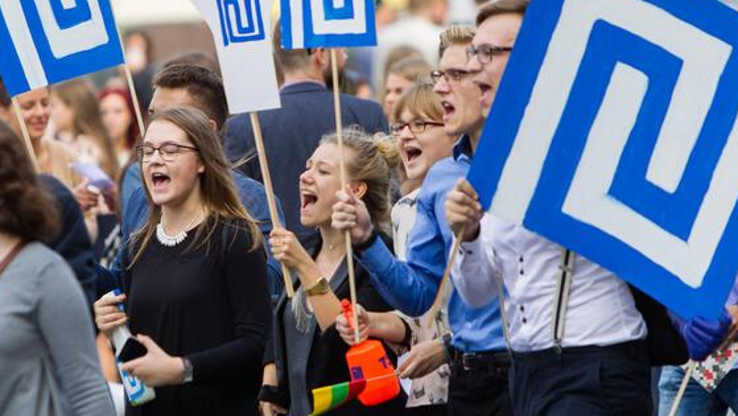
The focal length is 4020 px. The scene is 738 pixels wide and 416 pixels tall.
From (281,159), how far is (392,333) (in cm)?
422

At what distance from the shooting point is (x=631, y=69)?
11.2 m

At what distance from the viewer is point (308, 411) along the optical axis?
44.3 ft

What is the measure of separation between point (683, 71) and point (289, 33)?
3098mm

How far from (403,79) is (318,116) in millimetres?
3410

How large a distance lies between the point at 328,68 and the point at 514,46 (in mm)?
7662

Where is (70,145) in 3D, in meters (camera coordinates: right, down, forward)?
(-1.73, -0.36, 23.27)

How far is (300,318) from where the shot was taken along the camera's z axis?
13.8m

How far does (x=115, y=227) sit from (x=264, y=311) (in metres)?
3.81

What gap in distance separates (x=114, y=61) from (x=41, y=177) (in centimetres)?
271

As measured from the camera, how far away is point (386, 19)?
39579mm

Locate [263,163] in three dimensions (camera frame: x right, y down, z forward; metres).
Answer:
(-0.35, -0.15, 13.39)

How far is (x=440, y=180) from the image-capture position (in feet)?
42.1

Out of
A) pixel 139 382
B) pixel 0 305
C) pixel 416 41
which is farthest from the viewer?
pixel 416 41

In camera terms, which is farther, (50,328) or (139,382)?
(139,382)

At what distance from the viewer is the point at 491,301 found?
1242 cm

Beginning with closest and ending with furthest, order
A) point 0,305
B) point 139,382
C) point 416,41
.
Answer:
point 0,305 < point 139,382 < point 416,41

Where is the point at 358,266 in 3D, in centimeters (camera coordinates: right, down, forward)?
(-4, 20, 1388)

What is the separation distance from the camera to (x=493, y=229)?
11972 millimetres

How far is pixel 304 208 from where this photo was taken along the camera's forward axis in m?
14.1

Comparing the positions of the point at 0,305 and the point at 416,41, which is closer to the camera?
the point at 0,305

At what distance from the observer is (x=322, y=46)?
14.0 meters
